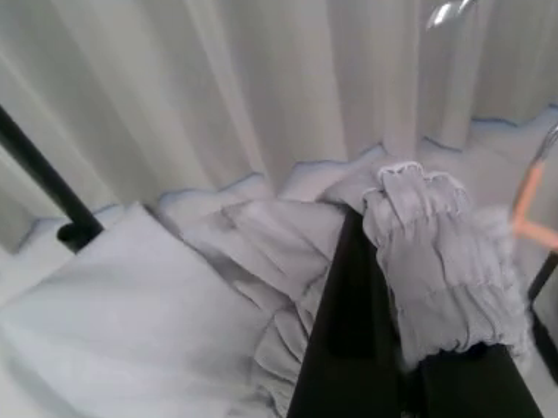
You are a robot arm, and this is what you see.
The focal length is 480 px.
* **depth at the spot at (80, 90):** 1193 mm
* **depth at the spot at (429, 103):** 1342 mm
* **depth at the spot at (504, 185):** 1359 mm
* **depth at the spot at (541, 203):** 1284 mm
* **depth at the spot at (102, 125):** 1280 mm
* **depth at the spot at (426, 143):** 1509 mm
